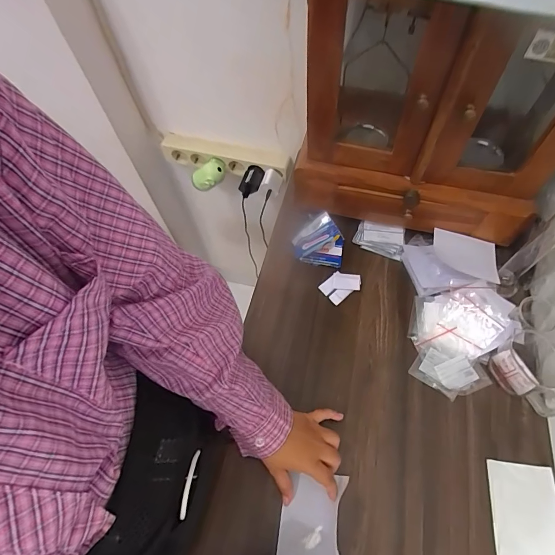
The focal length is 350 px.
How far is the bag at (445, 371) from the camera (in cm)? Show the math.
Endpoints: (419, 352), (481, 389)
Actual size ≈ 10.3 cm
Size in the image = √((481 − 419)² + (389 − 352)²) = 72 px
Distance from the camera = focal length × actual size / size in the image = 350 × 10.3 / 72 = 50.1 cm
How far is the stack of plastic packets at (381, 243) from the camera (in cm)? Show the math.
Endpoints: (352, 237), (403, 247)
Actual size ≈ 9.0 cm
Size in the image = √((403 − 352)² + (247 − 237)²) = 52 px
Distance from the camera = focal length × actual size / size in the image = 350 × 9.0 / 52 = 60.6 cm
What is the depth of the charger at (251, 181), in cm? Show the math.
Endpoints: (258, 165), (243, 198)
Actual size ≈ 7.9 cm
Size in the image = √((258 − 243)² + (198 − 165)²) = 36 px
Distance from the camera = focal length × actual size / size in the image = 350 × 7.9 / 36 = 76.8 cm
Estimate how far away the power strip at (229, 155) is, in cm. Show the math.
Endpoints: (161, 147), (288, 169)
Actual size ≈ 29.9 cm
Size in the image = √((288 − 161)² + (169 − 147)²) = 129 px
Distance from the camera = focal length × actual size / size in the image = 350 × 29.9 / 129 = 81.1 cm
